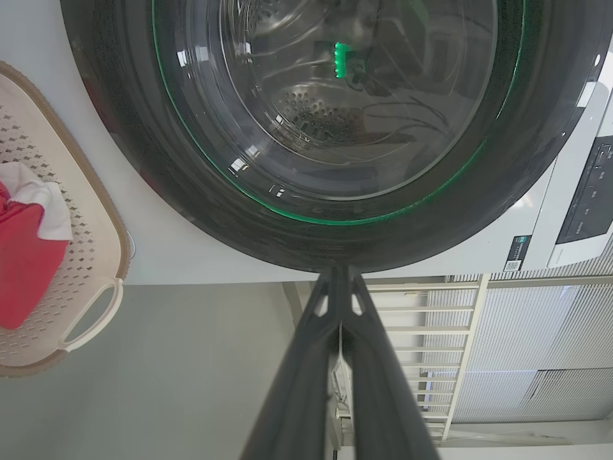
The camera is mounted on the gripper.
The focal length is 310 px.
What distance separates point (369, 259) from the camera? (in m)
Estimated at 0.396 meters.
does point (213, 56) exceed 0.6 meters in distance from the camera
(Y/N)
N
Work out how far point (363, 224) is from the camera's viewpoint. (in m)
Estimated at 0.394 meters.
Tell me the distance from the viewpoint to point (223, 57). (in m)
About 0.341 meters from the camera.
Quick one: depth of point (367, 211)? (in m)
Estimated at 0.393 meters.
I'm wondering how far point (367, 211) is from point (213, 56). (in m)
The distance is about 0.246 meters.
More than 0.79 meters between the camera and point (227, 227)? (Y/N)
N
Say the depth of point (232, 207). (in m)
Roughly 0.386 meters.
